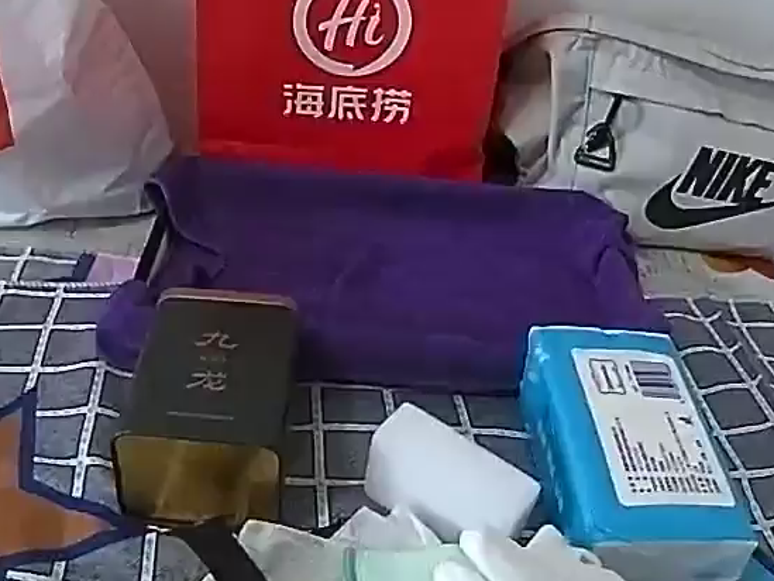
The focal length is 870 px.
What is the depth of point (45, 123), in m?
0.552
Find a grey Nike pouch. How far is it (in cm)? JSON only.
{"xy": [723, 148], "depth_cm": 63.8}
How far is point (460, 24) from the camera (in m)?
0.600
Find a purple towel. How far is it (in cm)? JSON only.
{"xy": [418, 282], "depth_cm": 60.6}
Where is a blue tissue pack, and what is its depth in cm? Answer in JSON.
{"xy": [629, 460], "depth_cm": 40.1}
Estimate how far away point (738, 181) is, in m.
0.647
